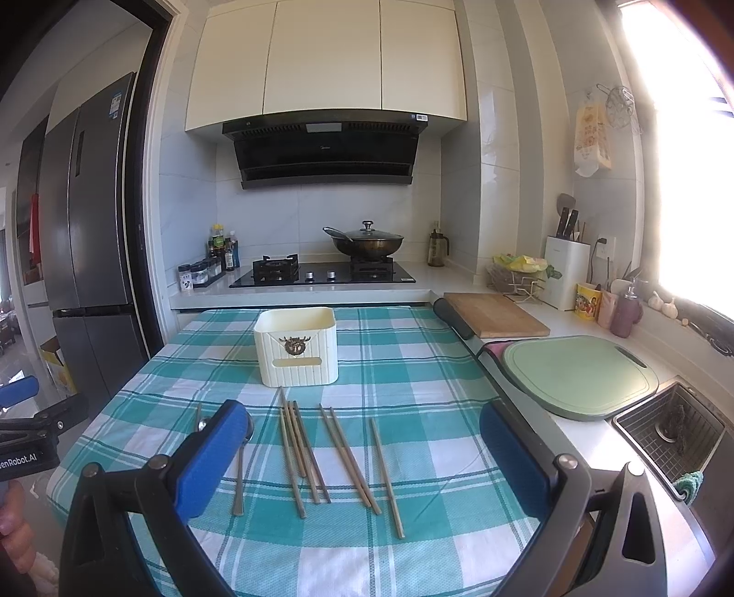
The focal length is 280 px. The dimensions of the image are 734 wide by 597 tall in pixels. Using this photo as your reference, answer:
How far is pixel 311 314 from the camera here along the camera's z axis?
638 millimetres

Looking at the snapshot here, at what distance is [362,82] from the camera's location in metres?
0.885

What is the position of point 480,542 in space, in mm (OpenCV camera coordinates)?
(141, 269, 237)

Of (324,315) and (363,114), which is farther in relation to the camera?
(363,114)

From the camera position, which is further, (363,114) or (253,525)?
(363,114)

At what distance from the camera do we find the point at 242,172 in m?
1.211

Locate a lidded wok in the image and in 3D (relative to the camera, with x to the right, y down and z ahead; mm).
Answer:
[365, 244], at (12, -301, 1126)

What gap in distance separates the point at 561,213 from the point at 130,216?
1.650m

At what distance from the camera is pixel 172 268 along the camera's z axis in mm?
971

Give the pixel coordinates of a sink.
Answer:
[675,432]

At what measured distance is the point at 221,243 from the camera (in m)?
1.316

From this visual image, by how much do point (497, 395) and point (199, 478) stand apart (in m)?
0.564

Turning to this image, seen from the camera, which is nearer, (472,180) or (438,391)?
(438,391)

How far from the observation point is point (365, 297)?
1.012 metres

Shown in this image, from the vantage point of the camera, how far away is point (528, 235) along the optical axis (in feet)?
3.181

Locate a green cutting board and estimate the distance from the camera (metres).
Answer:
(578,374), 0.431 metres

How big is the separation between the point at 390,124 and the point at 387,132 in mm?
96

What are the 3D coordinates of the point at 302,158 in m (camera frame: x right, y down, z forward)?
(-0.292, -0.773, 1.190)

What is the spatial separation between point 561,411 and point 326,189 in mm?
1436

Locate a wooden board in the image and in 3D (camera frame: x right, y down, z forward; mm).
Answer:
(496, 315), at (369, -7, 718)

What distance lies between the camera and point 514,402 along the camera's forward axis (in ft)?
1.521
